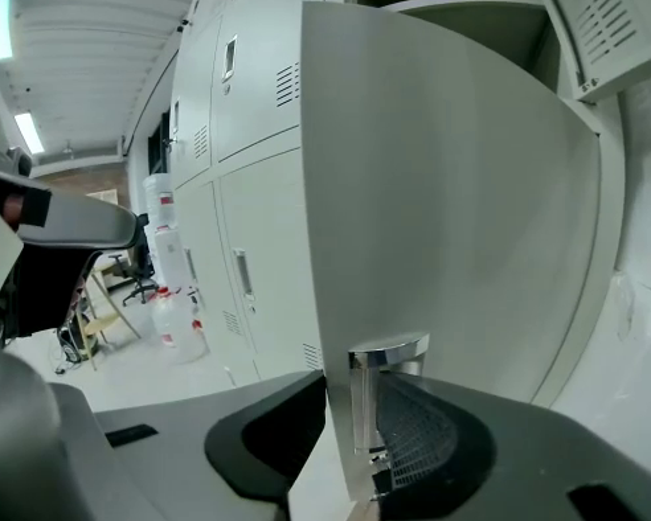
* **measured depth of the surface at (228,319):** 51.4 cm
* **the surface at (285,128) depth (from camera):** 26.0 cm
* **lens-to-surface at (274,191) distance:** 29.9 cm
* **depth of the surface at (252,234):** 35.4 cm
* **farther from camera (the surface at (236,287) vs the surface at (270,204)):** the surface at (236,287)
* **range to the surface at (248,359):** 52.3 cm
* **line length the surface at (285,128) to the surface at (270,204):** 11.3 cm
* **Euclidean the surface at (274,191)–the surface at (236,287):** 24.6 cm
